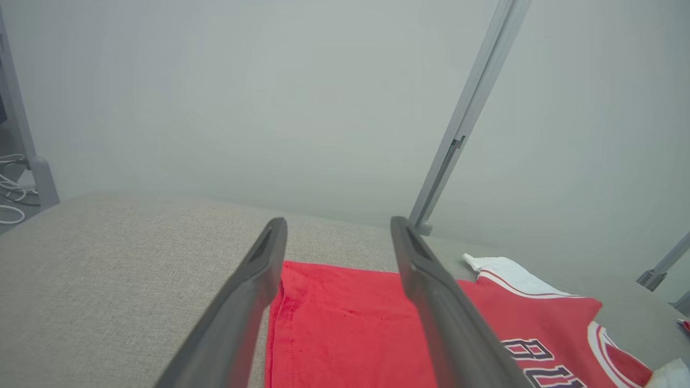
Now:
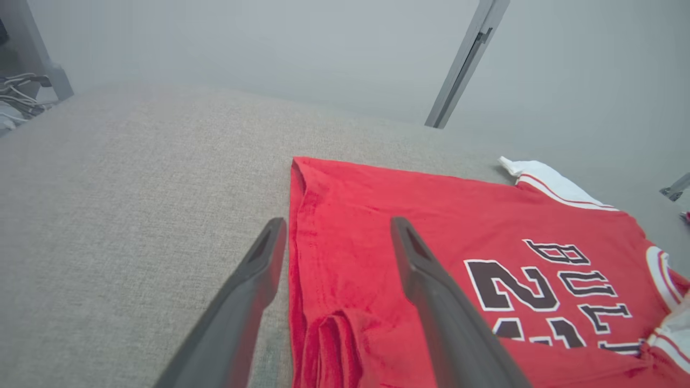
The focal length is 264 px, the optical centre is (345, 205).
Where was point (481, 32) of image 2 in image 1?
[455, 139]
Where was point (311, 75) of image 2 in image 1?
[298, 177]
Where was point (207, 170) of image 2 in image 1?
[167, 332]
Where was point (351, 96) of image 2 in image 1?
[336, 194]
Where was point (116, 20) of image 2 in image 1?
[109, 125]
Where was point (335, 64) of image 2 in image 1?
[321, 167]
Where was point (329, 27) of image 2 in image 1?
[315, 137]
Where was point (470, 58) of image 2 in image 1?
[447, 161]
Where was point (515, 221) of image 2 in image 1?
hidden
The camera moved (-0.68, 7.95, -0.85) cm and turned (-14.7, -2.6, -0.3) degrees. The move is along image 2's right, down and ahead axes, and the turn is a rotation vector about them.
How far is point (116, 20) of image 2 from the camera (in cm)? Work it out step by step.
In image 1: (109, 125)
Lens distortion: too large to triangulate
Depth ≈ 54.5 cm
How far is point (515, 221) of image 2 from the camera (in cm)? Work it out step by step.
In image 1: hidden, so can't triangulate
Depth ≈ 27.6 cm
